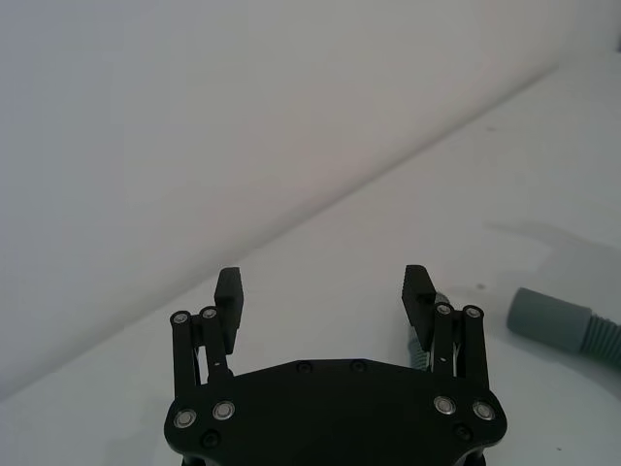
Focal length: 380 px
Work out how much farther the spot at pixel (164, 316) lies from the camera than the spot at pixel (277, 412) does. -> 20.7 centimetres
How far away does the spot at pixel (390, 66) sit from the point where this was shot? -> 39.4 centimetres
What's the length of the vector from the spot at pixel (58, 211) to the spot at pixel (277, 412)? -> 24.7 centimetres
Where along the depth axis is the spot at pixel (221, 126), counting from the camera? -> 31.6 centimetres
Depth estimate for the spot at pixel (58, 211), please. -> 26.3 centimetres
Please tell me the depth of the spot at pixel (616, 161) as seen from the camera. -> 35.1 centimetres
